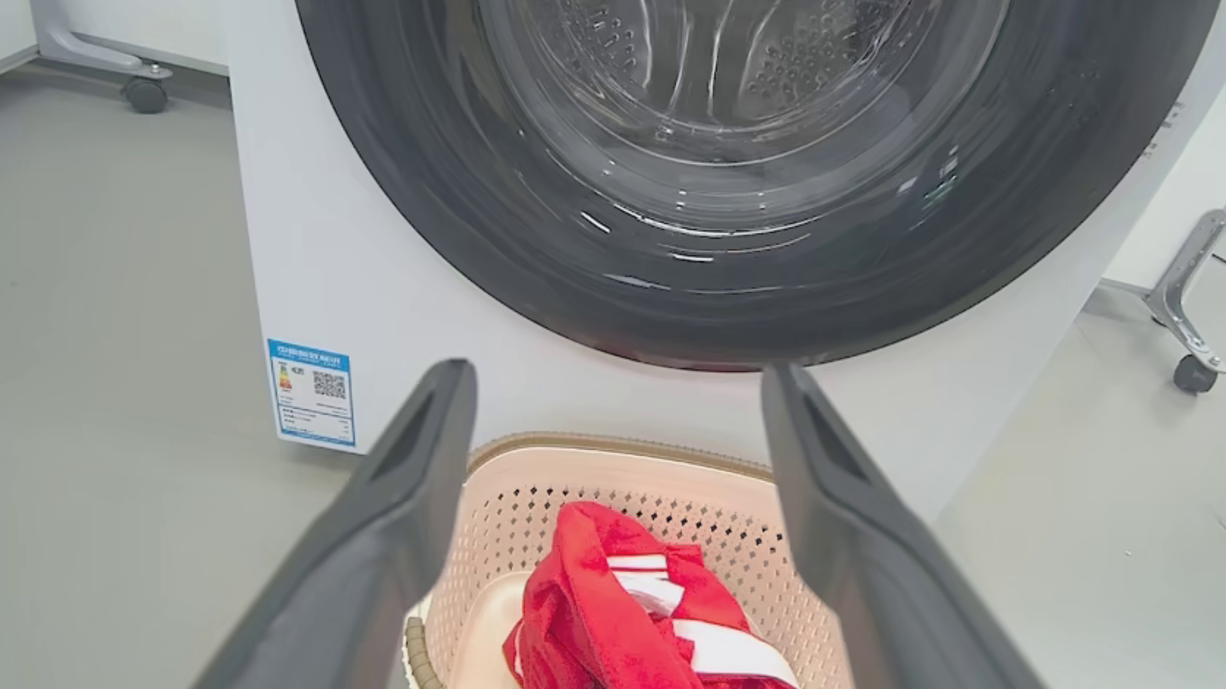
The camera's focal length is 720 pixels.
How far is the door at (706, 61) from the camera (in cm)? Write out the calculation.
Real span ≈ 47.4 cm
Edges: (316, 61), (1194, 61)
Span in the image = 1194 − 316 = 878 px
Depth = focal length × real span ÷ span in the image = 720 × 47.4 ÷ 878 = 38.9 cm
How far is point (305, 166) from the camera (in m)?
0.473
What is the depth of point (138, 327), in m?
0.740
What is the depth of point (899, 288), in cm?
44.8
